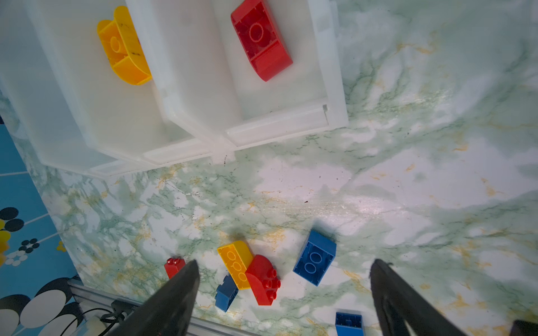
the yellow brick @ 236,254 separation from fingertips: 17.5 centimeters.
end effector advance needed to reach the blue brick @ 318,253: 7.8 centimeters.
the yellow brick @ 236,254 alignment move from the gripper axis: 6.0 centimeters left; 12.3 centimeters down.
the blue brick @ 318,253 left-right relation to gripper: Right.
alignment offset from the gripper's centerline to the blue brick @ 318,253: 3.9 centimeters right; 8.4 centimeters down.
